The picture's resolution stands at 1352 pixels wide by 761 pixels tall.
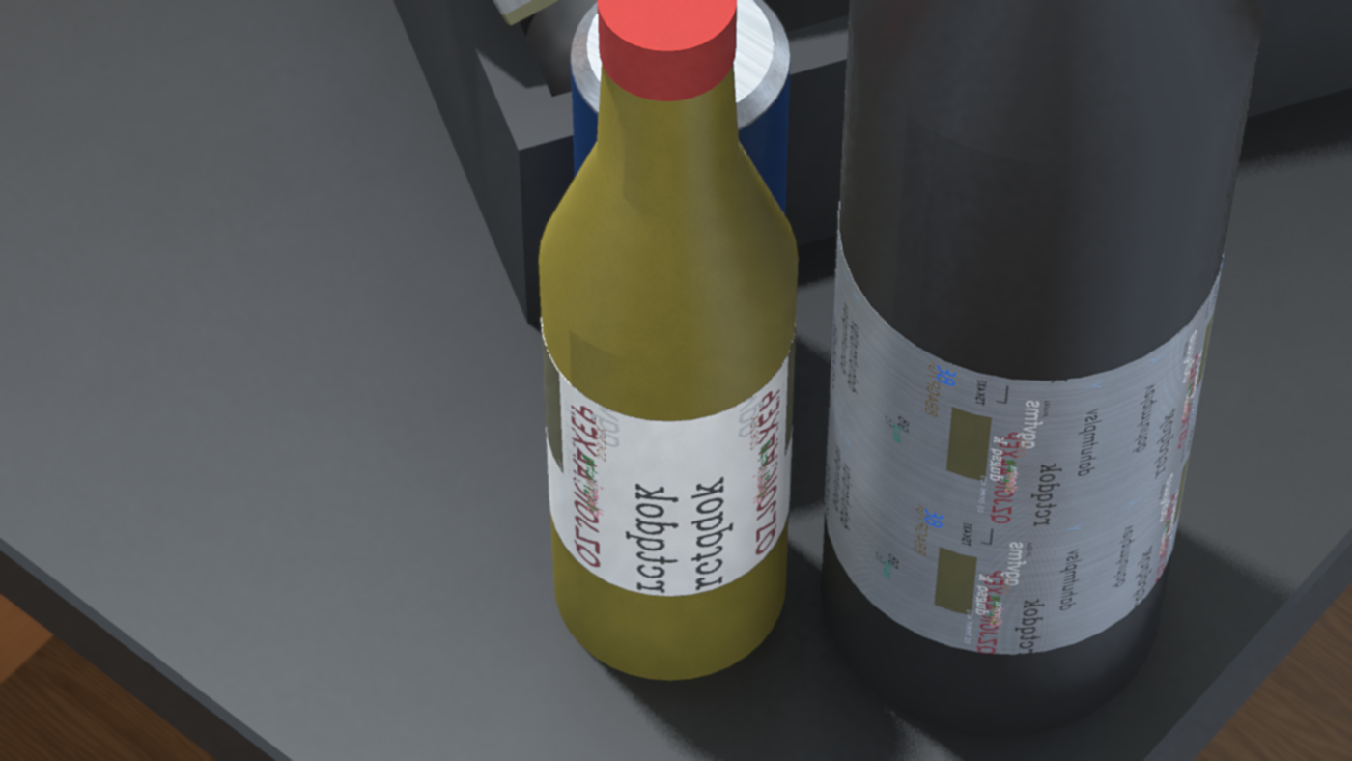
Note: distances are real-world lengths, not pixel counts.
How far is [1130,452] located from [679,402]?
0.342 ft

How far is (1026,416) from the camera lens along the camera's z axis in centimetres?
95.9

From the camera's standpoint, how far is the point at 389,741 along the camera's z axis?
1.074 meters

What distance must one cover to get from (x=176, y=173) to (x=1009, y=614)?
28.9 cm

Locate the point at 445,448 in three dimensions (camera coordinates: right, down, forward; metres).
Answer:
(-0.061, 0.018, 1.125)

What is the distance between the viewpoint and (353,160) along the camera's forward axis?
3.875ft

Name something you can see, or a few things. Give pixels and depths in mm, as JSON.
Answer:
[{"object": "bottle", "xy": [668, 358], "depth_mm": 970}]

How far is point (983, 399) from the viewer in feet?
3.137

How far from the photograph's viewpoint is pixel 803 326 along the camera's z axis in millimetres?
1148

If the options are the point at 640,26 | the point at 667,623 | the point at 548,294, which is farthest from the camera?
the point at 667,623

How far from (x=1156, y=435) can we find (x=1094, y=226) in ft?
0.317

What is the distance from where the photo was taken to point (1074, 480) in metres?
0.982

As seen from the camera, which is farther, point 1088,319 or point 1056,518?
point 1056,518

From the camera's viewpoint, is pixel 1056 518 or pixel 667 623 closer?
pixel 1056 518

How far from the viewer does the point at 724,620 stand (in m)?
1.067

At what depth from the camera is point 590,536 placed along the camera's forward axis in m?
1.042

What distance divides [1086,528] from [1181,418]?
0.034 metres

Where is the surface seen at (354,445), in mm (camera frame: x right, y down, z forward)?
(-85, 17, 1126)
